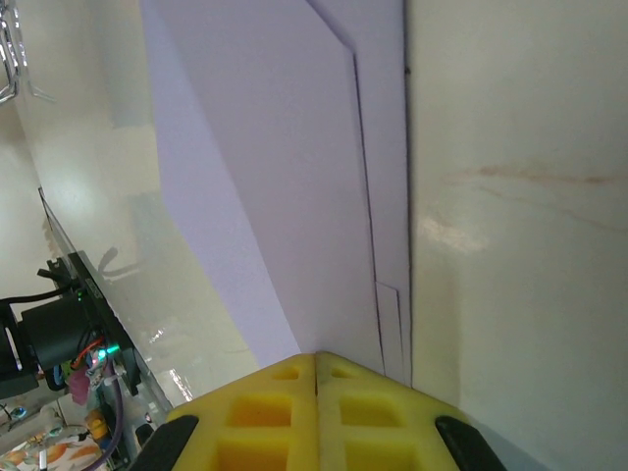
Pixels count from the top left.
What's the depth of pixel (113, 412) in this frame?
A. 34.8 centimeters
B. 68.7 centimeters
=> B.
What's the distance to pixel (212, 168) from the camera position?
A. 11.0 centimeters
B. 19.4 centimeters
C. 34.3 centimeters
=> A.
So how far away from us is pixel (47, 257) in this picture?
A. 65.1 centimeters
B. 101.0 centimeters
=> A.
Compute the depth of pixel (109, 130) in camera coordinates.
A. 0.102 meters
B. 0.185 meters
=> B.
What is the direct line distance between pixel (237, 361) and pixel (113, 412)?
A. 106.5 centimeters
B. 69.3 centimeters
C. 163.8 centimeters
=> B.
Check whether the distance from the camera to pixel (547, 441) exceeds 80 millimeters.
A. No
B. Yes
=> A.
